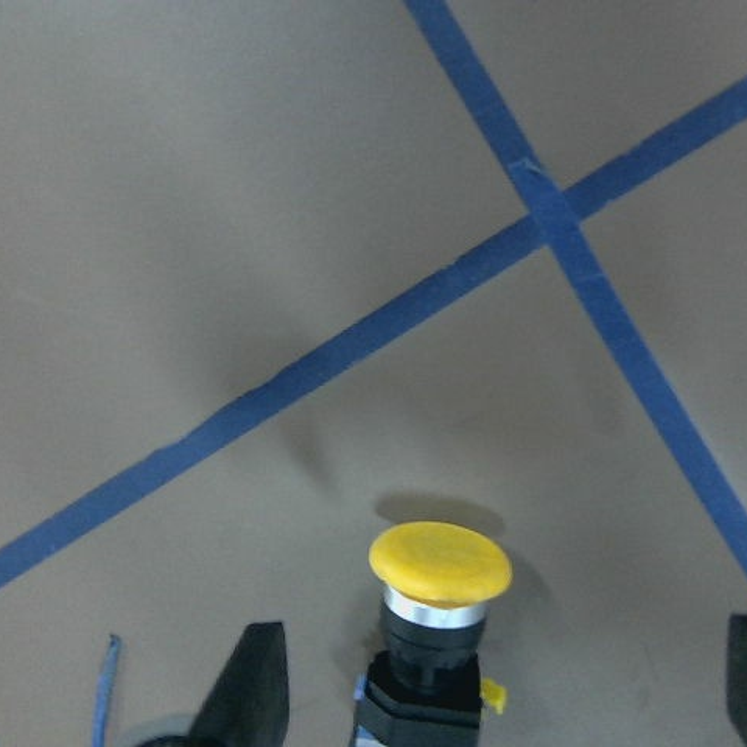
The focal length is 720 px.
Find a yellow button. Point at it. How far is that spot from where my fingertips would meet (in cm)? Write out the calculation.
Where the fingertips would meet: pixel (500, 635), depth: about 16.0 cm
Yellow button: pixel (438, 564), depth: about 18.9 cm
Forward = object depth - fingertip depth = 18.9 - 16.0 = 2.9 cm
Right of the fingertips: about -1.4 cm
Down from the fingertips: about -0.8 cm
Distance = sqrt(forward^2 + right^2 + down^2) = sqrt(2.9^2 + (-1.4)^2 + (-0.8)^2) = 3.3 cm
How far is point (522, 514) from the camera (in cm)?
21.7
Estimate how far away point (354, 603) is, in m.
0.221
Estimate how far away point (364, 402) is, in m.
0.213
